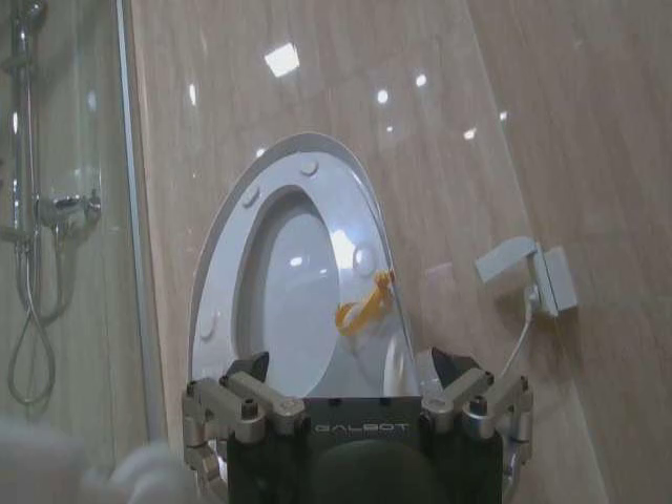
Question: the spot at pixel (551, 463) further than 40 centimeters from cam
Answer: yes

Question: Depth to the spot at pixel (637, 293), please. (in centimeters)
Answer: The spot at pixel (637, 293) sits about 37.7 centimeters away.

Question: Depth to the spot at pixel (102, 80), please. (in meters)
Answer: That's 1.168 meters.

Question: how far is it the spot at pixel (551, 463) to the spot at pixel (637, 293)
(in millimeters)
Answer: Estimated: 402 millimeters.

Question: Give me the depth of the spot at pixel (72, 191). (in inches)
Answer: That's 44.4 inches.

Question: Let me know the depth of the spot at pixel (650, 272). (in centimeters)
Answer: Around 34.7 centimeters.

